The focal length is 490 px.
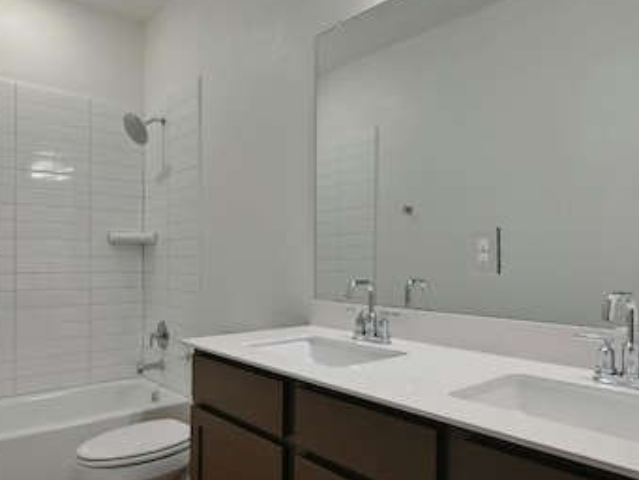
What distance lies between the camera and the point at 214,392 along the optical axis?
150 cm

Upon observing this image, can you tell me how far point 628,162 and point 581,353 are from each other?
0.48 m

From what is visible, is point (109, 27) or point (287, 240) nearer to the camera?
point (287, 240)

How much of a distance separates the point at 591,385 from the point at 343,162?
3.90 feet

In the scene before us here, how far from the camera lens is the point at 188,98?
2.83m

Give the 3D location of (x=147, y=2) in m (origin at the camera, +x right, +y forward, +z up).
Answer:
(-1.06, 3.11, 1.45)

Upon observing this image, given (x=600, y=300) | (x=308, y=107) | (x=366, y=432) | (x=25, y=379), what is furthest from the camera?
(x=25, y=379)

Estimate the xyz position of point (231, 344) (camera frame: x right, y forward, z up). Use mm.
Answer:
(-286, 1593, -345)

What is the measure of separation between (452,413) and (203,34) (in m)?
2.51

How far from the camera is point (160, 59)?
319 cm

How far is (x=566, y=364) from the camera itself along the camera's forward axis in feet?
3.98

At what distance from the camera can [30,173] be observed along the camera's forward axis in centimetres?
293

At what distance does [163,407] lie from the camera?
2592 mm

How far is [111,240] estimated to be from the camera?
3.11 m

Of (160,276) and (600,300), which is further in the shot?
(160,276)

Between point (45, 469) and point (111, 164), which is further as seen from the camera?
point (111, 164)

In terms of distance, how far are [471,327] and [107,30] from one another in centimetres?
302

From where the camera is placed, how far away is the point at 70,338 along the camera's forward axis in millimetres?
2987

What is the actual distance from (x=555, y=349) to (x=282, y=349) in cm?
88

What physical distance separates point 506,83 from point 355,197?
671mm

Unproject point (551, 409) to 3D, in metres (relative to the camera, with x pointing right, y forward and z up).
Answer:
(0.53, 1.07, -0.39)

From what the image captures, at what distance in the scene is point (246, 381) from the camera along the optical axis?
1.35m

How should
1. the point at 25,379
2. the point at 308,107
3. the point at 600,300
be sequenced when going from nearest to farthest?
1. the point at 600,300
2. the point at 308,107
3. the point at 25,379
